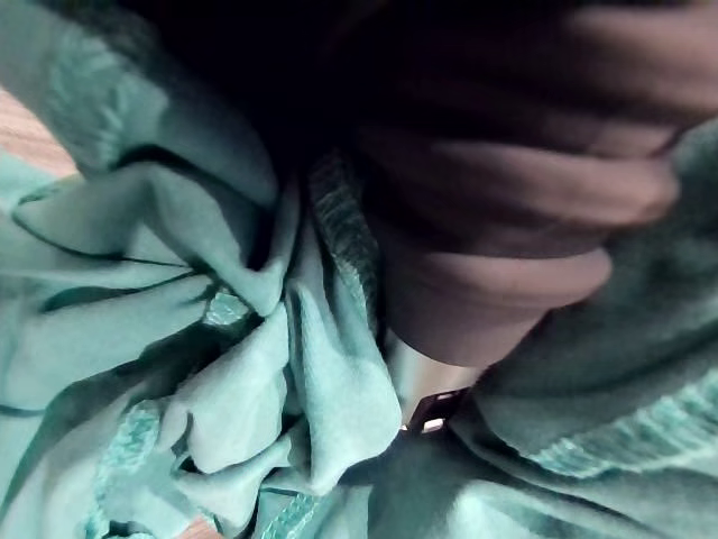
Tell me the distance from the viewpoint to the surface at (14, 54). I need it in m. 0.071 meters
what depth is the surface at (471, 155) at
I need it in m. 0.071 meters
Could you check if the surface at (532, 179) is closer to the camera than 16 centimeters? yes
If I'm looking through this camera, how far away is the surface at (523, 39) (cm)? 6.0 centimeters
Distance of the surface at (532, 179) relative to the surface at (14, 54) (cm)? 11.5 centimeters
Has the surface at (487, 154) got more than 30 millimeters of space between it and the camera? yes
